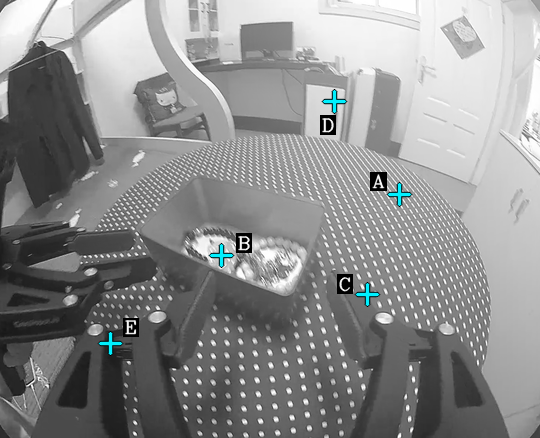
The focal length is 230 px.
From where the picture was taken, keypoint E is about 5.6 cm away.
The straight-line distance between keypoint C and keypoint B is 14.8 cm.
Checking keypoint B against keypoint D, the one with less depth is keypoint B.
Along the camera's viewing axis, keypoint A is 30.8 cm out.
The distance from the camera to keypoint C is 19.6 cm.
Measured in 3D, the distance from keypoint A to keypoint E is 36.9 cm.
